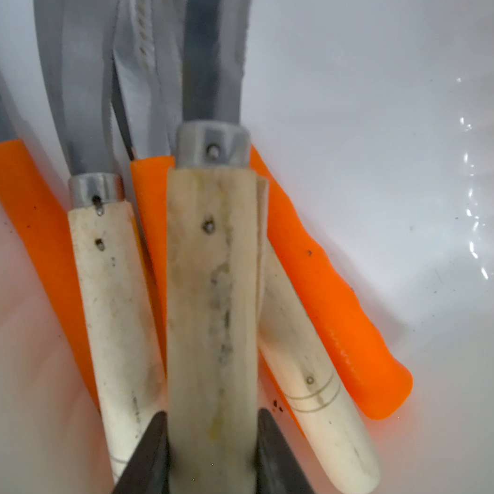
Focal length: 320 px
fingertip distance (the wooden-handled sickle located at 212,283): 2.1 inches
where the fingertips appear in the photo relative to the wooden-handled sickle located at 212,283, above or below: below
